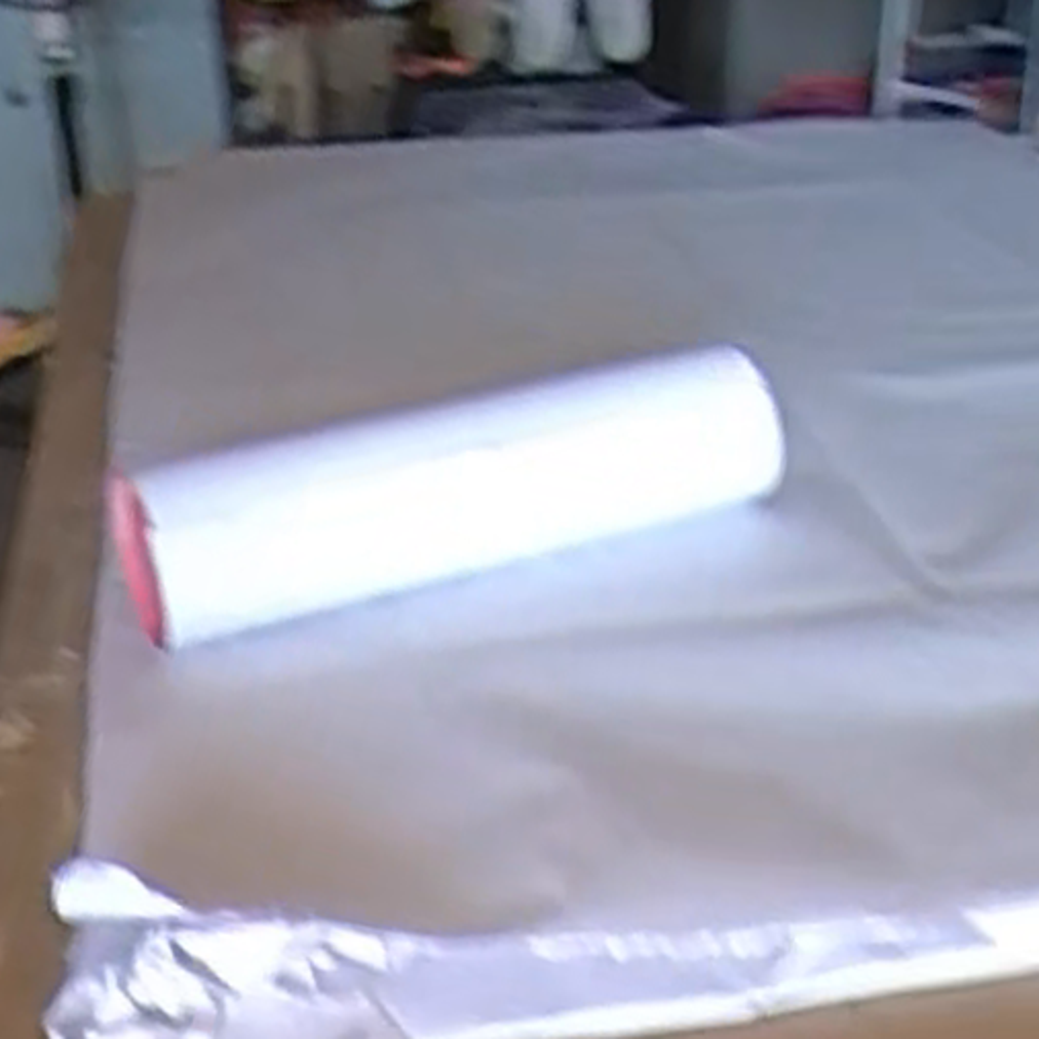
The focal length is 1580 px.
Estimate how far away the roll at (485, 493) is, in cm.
70.9
